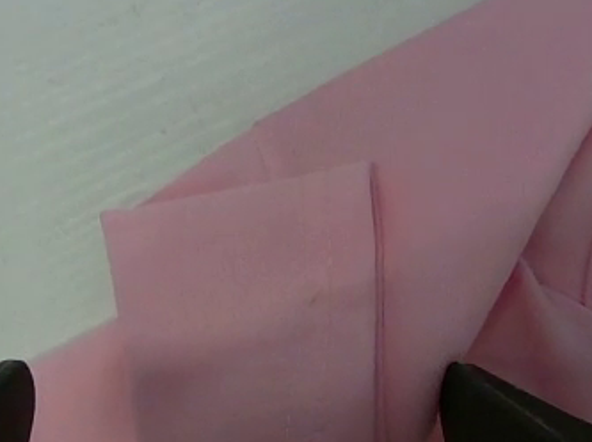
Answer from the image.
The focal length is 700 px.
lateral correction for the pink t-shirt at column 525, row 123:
right
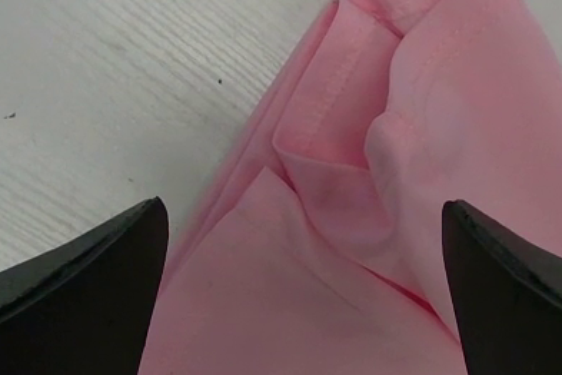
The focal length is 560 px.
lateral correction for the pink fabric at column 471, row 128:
right
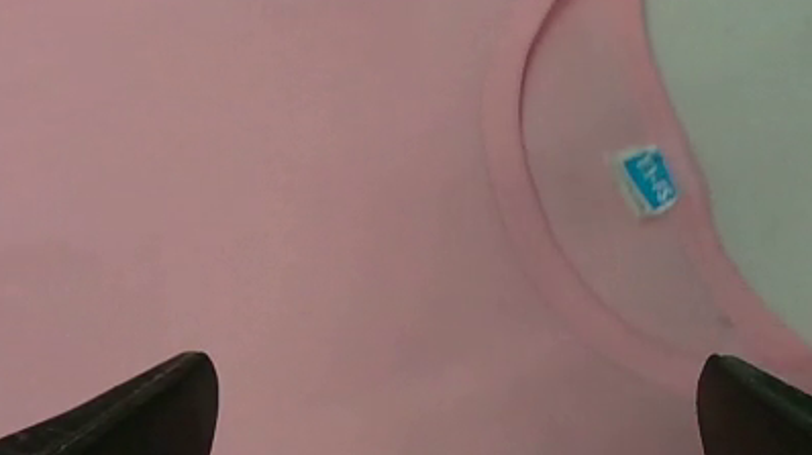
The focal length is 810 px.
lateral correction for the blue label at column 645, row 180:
right
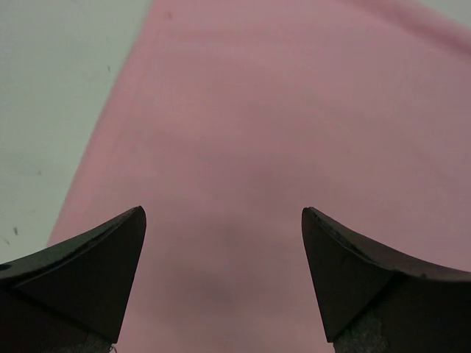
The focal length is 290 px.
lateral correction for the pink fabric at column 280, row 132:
right
